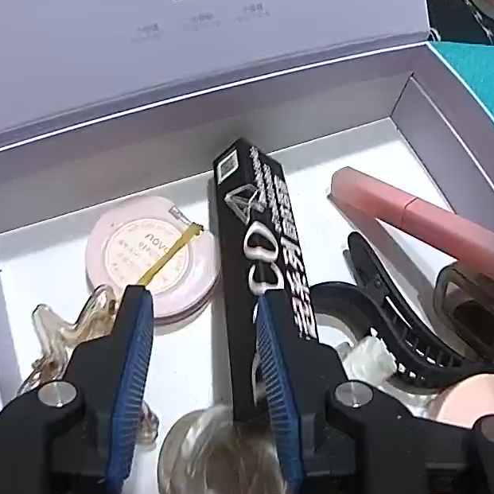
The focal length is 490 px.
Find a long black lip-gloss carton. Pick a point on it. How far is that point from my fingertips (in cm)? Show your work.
Where the fingertips would meet: pixel (198, 301), depth ≈ 13.1 cm
Long black lip-gloss carton: pixel (262, 255), depth ≈ 16.6 cm
Ahead = object depth - fingertip depth = 16.6 - 13.1 = 3.5 cm
Right of the fingertips ≈ 2.2 cm
Down from the fingertips ≈ -0.7 cm
Straight-line distance = sqrt(ahead^2 + right^2 + down^2) = sqrt(3.5^2 + 2.2^2 + (-0.7)^2) = 4.2 cm
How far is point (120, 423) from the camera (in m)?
0.075
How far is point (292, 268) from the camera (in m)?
0.167
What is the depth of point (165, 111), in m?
0.183
